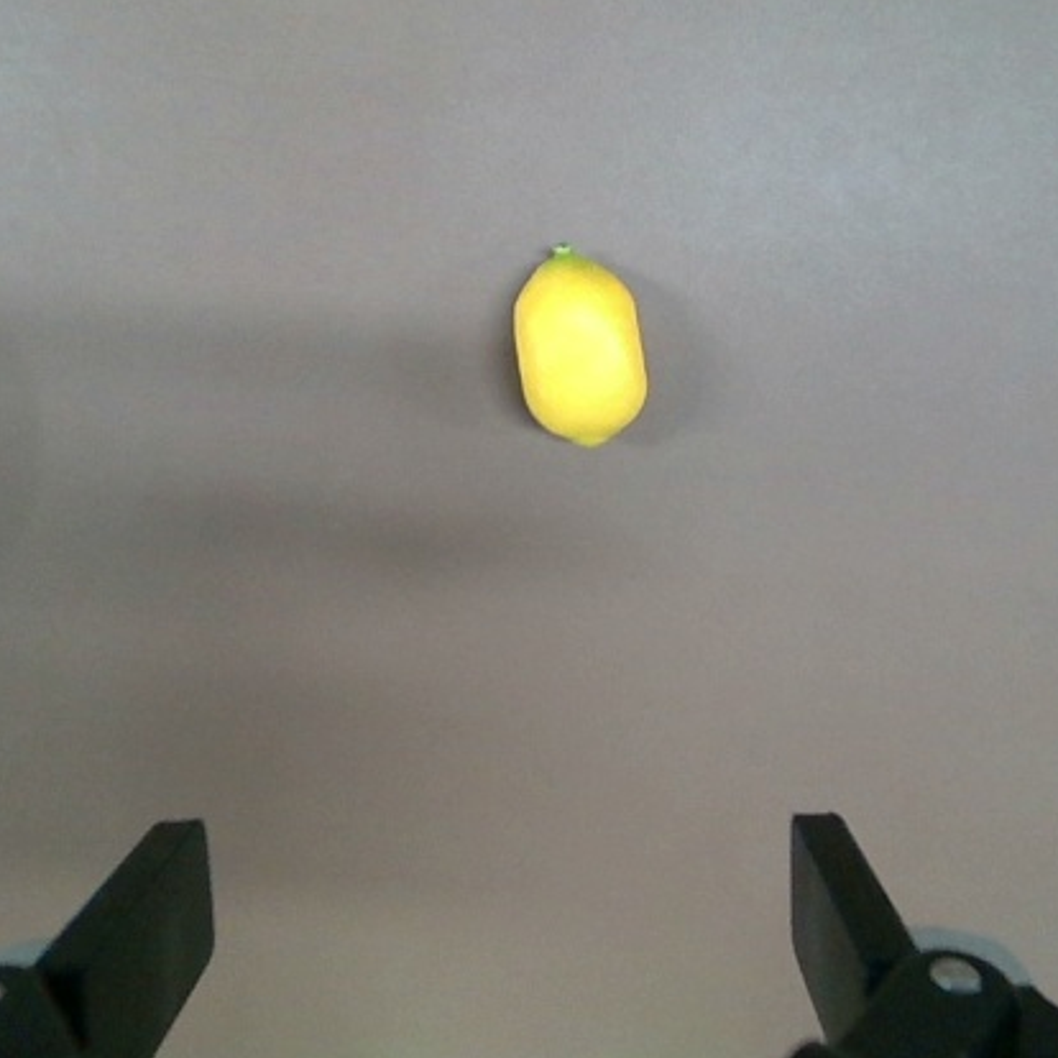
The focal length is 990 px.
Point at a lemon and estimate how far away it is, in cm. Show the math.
Position in the image: (576, 325)
Edges: (564, 245), (593, 445)
Span in pixels = √((593 − 564)² + (445 − 245)²) = 202 px
Actual span ≈ 9.3 cm
Distance = focal length × actual span ÷ span in pixels = 990 × 9.3 ÷ 202 = 45.6 cm
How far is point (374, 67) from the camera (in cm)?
46.4
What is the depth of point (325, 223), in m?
0.483
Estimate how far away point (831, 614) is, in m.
0.517
